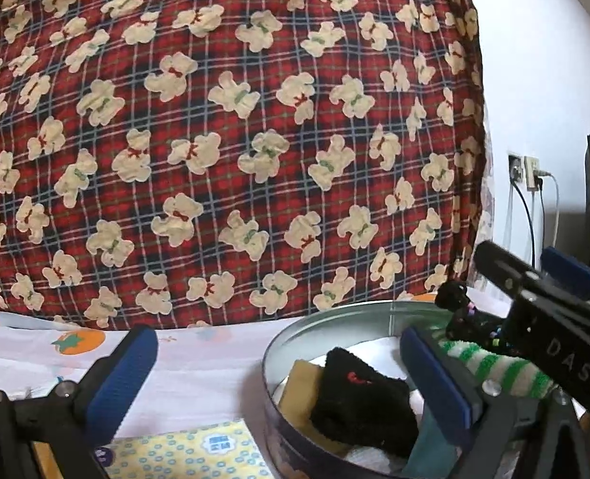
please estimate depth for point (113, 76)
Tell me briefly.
0.311 metres.
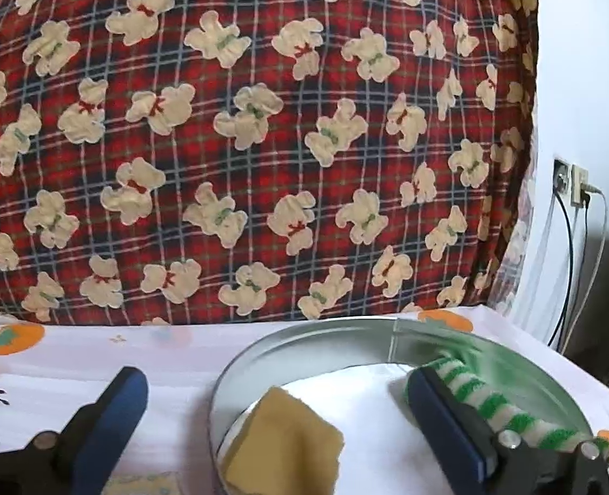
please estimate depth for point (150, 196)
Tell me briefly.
0.326 metres.
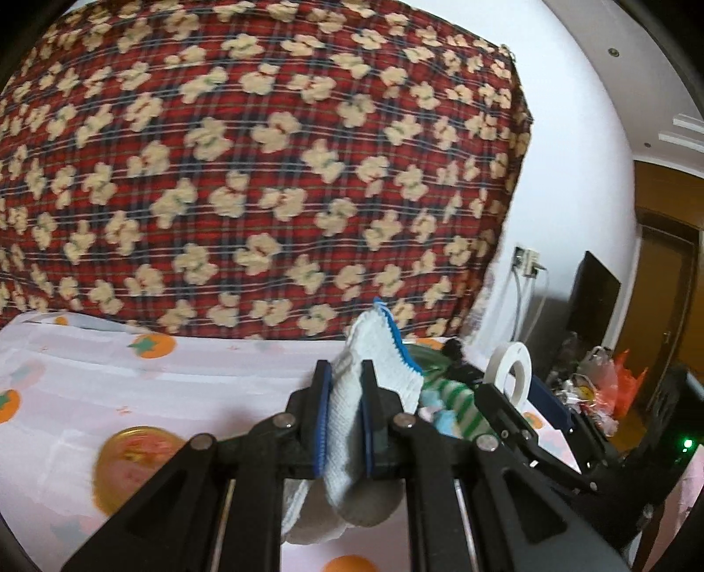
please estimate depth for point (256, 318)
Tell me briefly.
0.490 metres.
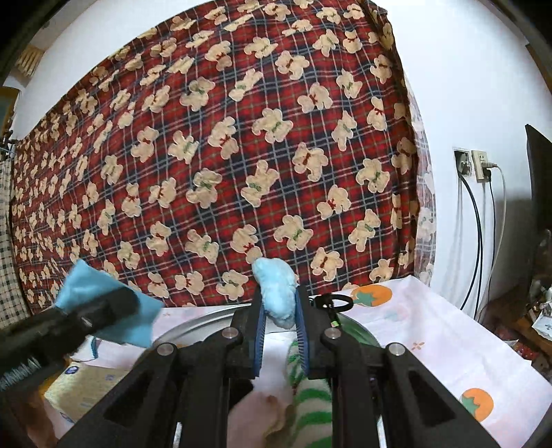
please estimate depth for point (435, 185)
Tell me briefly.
0.402 metres.
